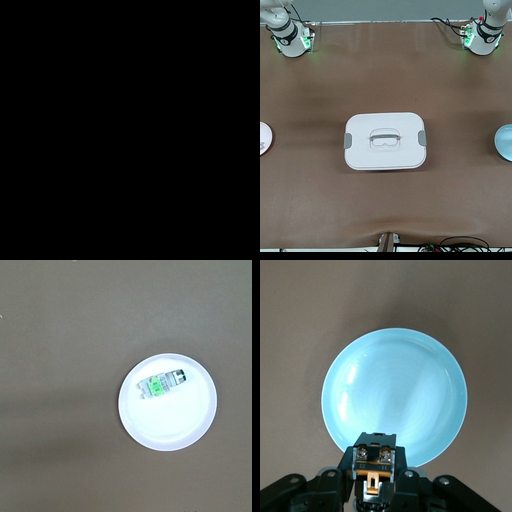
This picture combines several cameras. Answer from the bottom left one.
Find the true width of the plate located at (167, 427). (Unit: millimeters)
187mm
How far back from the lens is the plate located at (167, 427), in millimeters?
589mm
